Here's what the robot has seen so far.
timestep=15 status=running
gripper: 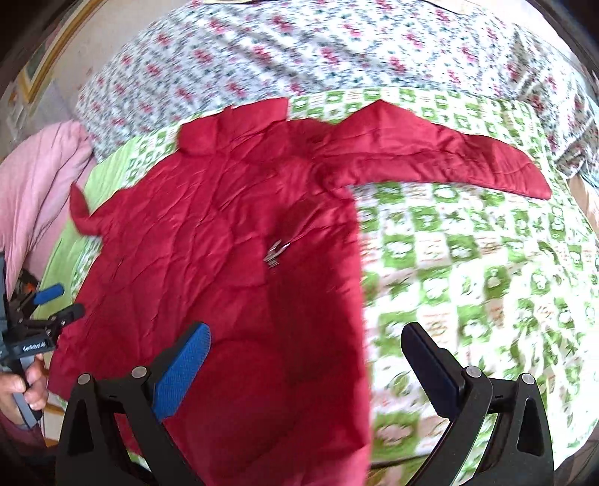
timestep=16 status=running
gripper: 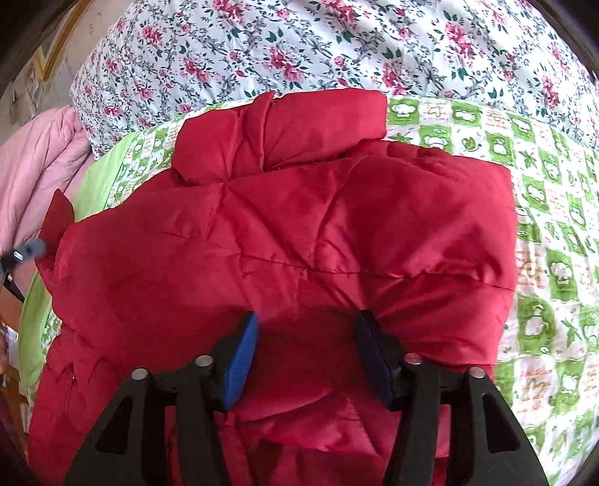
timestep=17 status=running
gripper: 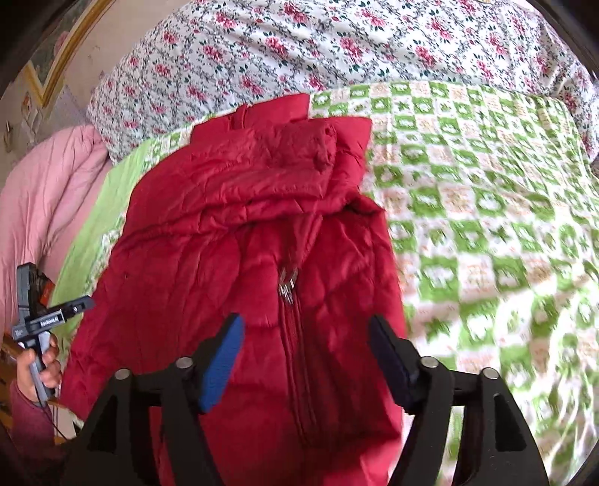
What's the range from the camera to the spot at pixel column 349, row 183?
250 millimetres
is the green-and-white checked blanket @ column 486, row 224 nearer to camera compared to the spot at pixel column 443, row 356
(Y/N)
N
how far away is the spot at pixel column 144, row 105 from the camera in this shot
414 millimetres
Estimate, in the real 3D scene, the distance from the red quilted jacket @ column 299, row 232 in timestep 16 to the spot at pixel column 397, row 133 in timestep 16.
178 millimetres
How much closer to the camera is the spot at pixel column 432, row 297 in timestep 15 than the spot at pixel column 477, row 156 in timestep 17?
52 millimetres
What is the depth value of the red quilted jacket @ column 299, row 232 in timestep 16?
125 millimetres
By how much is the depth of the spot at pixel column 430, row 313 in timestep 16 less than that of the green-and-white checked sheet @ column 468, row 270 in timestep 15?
105 millimetres
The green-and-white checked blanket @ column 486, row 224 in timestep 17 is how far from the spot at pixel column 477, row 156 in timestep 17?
132 millimetres
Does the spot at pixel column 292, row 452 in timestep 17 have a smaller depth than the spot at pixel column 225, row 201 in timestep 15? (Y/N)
Y
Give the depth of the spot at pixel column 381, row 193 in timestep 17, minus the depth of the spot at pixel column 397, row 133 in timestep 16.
62 millimetres
